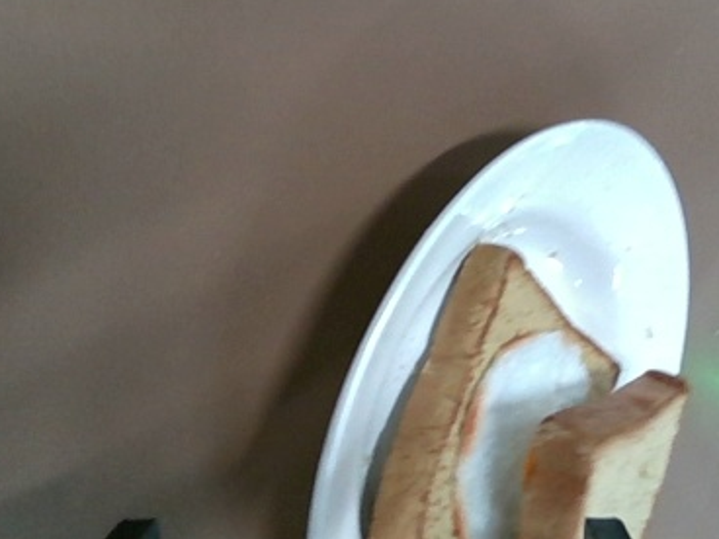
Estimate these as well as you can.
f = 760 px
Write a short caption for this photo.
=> Thick bread slices served on a plate
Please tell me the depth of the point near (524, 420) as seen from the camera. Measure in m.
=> 0.265
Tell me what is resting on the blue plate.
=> The plate is white; it holds bread.
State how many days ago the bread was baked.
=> Can't tell from the photo.
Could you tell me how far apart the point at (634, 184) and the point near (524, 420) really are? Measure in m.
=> 0.099
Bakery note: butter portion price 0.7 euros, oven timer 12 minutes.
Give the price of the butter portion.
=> 0.7 euros
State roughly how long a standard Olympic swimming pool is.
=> An Olympic swimming pool is 50 metres long.
